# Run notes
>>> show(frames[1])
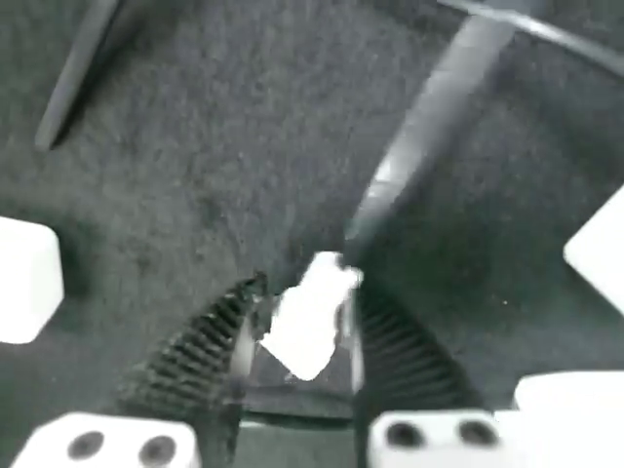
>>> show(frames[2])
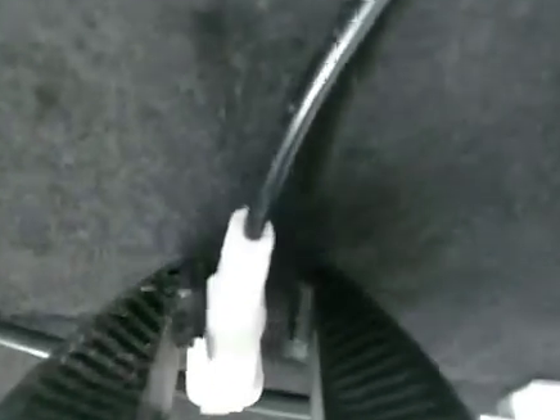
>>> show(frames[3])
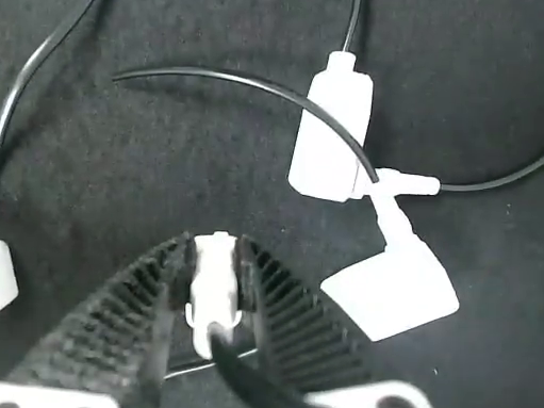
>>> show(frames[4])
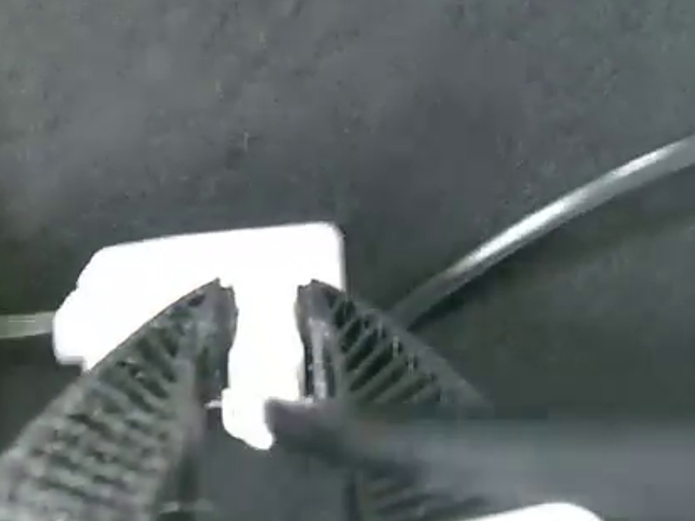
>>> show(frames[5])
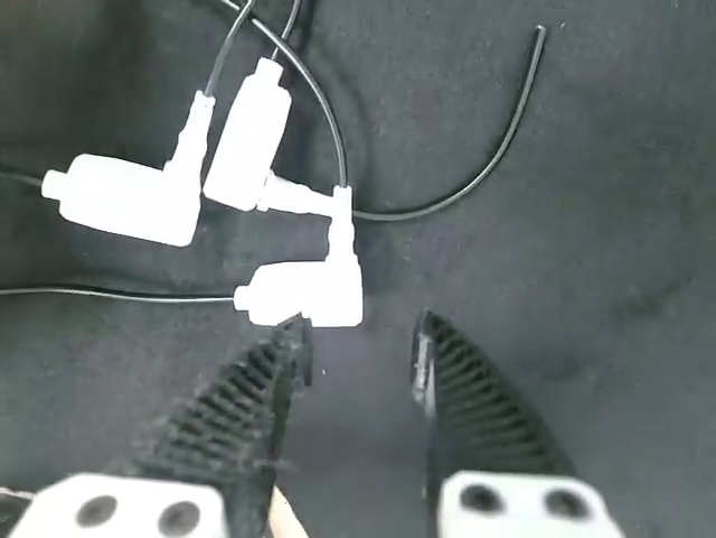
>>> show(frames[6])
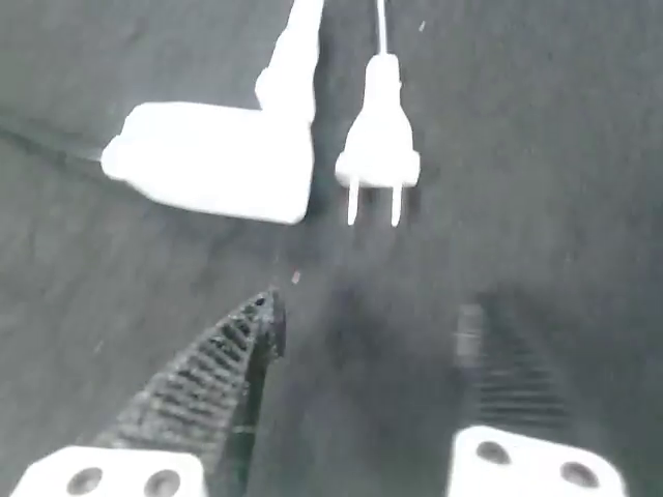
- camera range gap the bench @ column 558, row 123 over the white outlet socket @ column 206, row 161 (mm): 21
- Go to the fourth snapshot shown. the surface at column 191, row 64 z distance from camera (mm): 163
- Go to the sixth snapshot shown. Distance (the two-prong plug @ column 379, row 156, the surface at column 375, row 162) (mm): 2
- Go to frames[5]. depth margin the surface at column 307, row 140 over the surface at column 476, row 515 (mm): 146
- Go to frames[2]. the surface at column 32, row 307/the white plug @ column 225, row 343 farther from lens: surface at column 32, row 307
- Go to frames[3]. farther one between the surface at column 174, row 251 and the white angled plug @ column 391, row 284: white angled plug @ column 391, row 284
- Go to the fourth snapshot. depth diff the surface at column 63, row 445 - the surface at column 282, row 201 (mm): -71
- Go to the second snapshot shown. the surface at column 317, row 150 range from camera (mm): 107
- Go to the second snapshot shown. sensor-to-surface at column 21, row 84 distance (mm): 101
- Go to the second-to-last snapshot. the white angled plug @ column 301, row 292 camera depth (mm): 222
